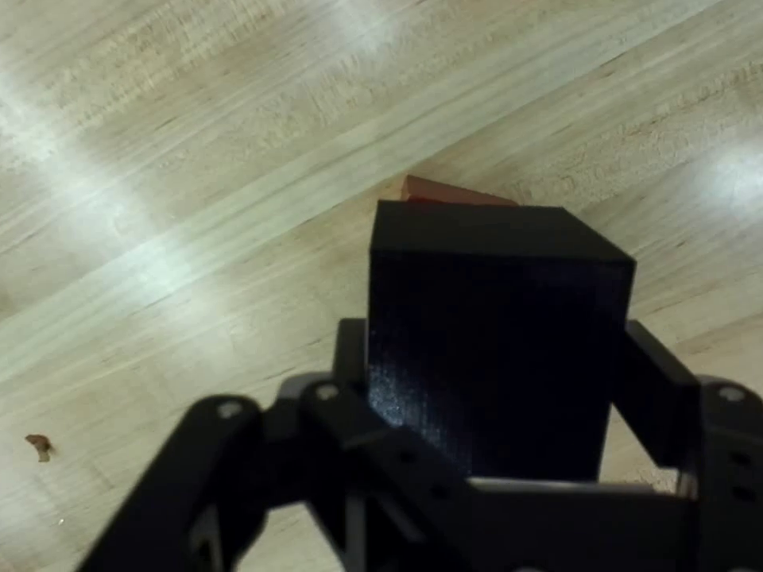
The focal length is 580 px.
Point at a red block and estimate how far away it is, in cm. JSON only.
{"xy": [451, 191], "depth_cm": 25.2}
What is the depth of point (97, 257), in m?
0.277
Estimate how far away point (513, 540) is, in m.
0.073
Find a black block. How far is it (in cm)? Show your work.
Location: (502, 317)
Endpoints: (368, 331), (618, 346)
Span in the image = sqrt((618 - 368)^2 + (346 - 331)^2) = 250 px
Actual span: about 6.1 cm
Distance from the camera = focal length * actual span / span in the image = 580 * 6.1 / 250 = 14.2 cm
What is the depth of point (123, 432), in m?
0.307
